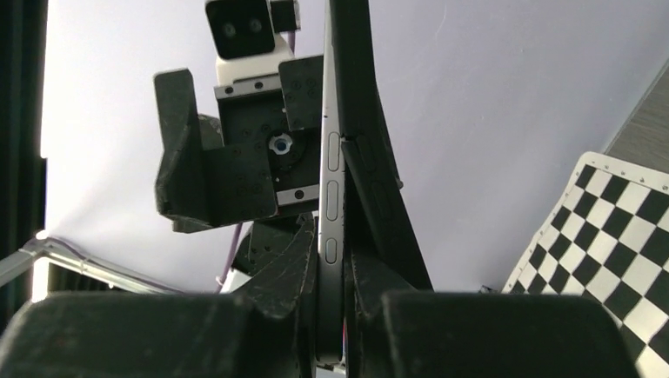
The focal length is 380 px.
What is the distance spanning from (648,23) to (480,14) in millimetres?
248

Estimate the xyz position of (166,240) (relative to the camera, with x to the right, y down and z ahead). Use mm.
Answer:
(-358, 109, 806)

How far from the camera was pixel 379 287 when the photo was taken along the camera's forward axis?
0.083 metres

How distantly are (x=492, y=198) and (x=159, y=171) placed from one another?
2.105 feet

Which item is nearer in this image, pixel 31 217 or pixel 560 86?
pixel 560 86

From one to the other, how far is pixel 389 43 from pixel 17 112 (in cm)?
252.5

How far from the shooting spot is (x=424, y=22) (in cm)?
58.7

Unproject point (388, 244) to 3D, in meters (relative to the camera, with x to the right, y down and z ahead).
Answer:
(0.016, 0.016, 0.108)

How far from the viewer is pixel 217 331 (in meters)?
0.037

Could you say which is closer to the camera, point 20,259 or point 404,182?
point 404,182

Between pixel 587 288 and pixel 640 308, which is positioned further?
pixel 587 288

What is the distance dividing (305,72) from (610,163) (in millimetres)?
508

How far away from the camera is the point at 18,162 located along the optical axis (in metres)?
2.337

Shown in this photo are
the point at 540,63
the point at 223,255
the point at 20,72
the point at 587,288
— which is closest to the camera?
the point at 587,288

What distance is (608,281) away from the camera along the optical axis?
0.460 metres

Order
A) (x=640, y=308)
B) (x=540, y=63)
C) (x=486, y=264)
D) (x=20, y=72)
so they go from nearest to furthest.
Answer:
(x=640, y=308)
(x=540, y=63)
(x=486, y=264)
(x=20, y=72)

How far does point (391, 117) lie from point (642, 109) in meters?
0.359

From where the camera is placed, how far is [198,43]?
2.093 ft

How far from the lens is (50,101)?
0.709m

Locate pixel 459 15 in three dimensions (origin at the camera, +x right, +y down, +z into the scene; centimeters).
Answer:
(19.5, -27.1, 57.7)

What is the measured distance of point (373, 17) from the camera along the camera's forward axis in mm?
594

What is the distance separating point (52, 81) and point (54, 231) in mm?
339

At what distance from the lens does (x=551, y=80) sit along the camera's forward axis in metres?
0.598
